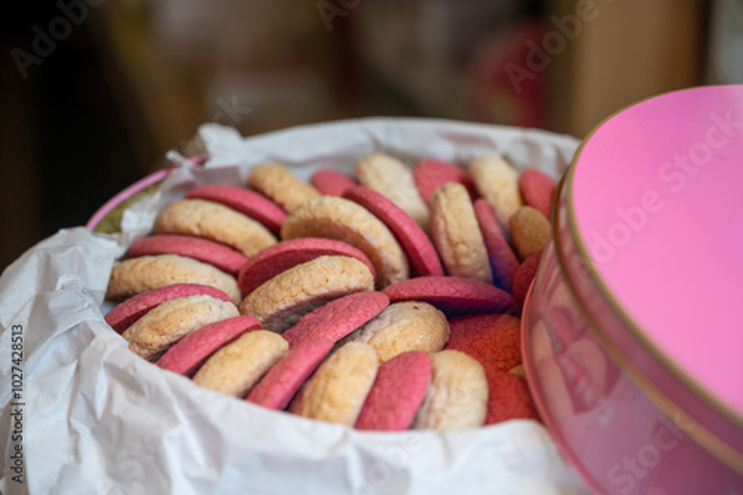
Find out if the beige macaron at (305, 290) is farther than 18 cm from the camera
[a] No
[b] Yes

[b] Yes

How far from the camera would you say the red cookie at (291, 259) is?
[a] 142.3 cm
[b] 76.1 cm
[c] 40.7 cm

[c] 40.7 cm

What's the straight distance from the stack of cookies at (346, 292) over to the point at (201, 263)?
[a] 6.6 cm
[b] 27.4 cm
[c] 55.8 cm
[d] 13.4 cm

[a] 6.6 cm

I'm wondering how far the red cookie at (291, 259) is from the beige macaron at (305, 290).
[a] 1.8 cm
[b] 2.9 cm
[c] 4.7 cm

[b] 2.9 cm

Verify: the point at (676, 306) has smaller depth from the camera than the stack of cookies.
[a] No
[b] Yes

[b] Yes

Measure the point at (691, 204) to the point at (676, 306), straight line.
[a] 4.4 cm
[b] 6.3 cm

[a] 4.4 cm

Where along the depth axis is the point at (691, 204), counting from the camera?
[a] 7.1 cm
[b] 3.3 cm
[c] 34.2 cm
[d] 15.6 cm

[c] 34.2 cm

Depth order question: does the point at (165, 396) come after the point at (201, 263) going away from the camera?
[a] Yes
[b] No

[b] No

